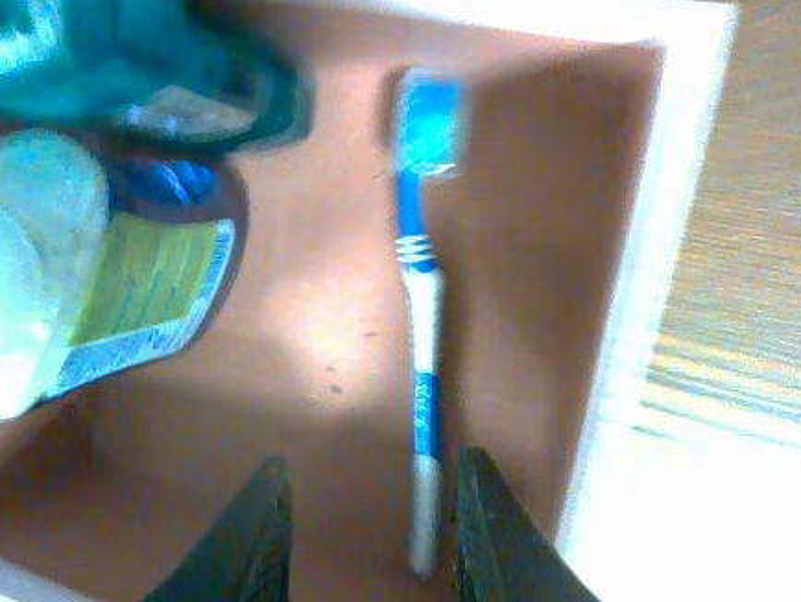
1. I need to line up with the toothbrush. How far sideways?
right by 2.8cm
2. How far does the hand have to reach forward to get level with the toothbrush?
14.7cm
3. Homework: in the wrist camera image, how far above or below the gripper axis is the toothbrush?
up by 3.9cm
